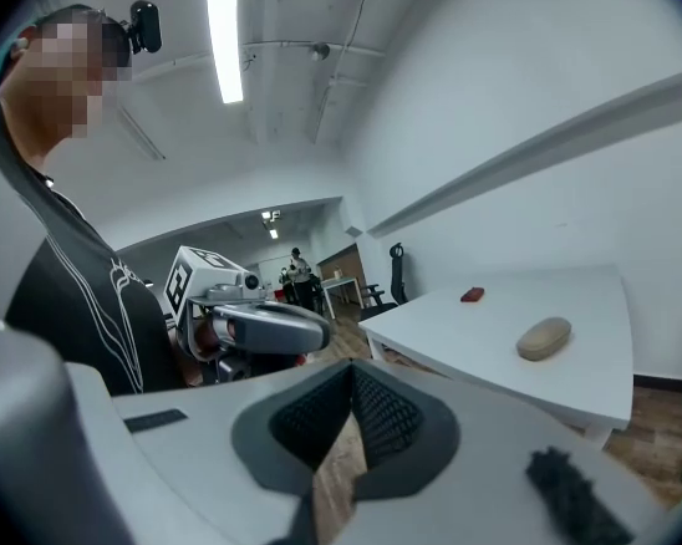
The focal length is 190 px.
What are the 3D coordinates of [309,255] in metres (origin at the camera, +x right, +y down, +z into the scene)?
(-0.951, -0.498, 5.577)

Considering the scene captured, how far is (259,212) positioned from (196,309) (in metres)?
2.536

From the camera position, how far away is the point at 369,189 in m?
2.185

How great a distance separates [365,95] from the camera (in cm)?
160.0

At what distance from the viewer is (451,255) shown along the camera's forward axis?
1.477 m

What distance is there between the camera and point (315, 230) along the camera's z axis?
516.7cm

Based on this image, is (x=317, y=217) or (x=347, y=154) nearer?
(x=347, y=154)

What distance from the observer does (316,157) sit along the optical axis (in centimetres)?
246.2

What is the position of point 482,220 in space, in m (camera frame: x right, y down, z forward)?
(1.008, -0.366, 1.111)

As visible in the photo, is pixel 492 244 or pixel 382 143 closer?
pixel 492 244

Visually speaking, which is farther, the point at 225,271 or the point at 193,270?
the point at 225,271

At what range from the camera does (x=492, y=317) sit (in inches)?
21.63

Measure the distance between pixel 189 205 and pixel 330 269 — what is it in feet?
12.057

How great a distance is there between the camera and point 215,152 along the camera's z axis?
2.066 metres

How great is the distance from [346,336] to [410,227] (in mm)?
1849

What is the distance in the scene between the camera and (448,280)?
5.180 ft

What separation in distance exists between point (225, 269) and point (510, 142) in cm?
132.9

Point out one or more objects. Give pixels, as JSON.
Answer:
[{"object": "tan case", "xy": [541, 336]}]
